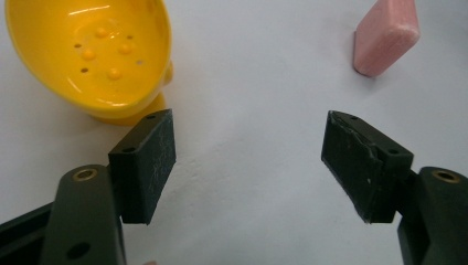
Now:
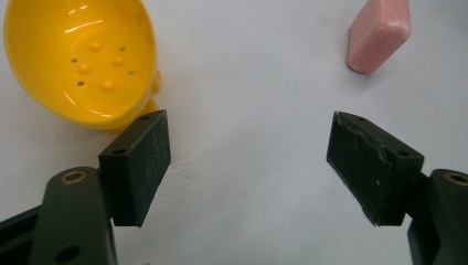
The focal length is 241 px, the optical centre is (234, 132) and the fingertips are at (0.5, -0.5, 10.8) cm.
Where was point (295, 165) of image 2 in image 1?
[303, 164]
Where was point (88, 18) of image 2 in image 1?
[95, 2]
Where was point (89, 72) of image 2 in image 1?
[94, 59]
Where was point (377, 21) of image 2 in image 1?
[386, 24]
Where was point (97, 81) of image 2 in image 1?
[103, 68]
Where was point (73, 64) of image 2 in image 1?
[76, 49]
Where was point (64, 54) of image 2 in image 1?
[67, 38]
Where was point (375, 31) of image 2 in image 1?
[385, 34]
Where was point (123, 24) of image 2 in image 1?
[131, 11]
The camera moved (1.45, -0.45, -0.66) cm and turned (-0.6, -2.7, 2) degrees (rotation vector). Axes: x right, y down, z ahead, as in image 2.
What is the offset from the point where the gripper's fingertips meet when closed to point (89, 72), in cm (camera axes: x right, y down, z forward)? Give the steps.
In image 1: (94, 59)
Lens distortion: small
With the camera's turn undone = (94, 59) rotated by (0.6, 2.7, -2) degrees = (106, 63)
Shift in x = 106 - 89 = 17 px
Pixels from centre = 106 - 234 = -128 px
Depth = (focal length * move right - pixels from centre * move ahead) / shift = (241 * 1.45 - (-128) * (-0.66)) / 17 = (349.45 - 84.48) / 17 = 264.97 / 17 = 15.6 cm
Right of the camera = (x - centre x) * depth / focal length = (89 - 234) * 15.6 / 241 = -9.4 cm
Down from the camera = (y - centre y) * depth / focal length = (72 - 132) * 15.6 / 241 = -3.9 cm
From the fingertips = (right, down, depth) - fingertips = (-9.4, -3.9, 15.6) - (0.5, -0.5, 10.8) = (-9.9, -3.4, 4.8) cm
Between the fingers? no
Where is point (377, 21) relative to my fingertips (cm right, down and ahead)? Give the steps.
In image 1: (386, 24)
Lens distortion: small
With the camera's turn undone = (386, 24) rotated by (0.6, 2.7, -2) degrees = (399, 12)
Shift in x = 399 - 377 = 22 px
Pixels from centre = 399 - 234 = 165 px
Depth = (focal length * move right - pixels from centre * move ahead) / shift = (241 * 1.45 - 165 * (-0.66)) / 22 = (349.45 - (-108.9)) / 22 = 458.35 / 22 = 20.8 cm
Right of the camera: about 12.5 cm
Down from the camera: about -9.8 cm
From the fingertips = (right, down, depth) - fingertips = (12.5, -9.8, 20.8) - (0.5, -0.5, 10.8) = (12.0, -9.3, 10.0) cm
Between the fingers? no
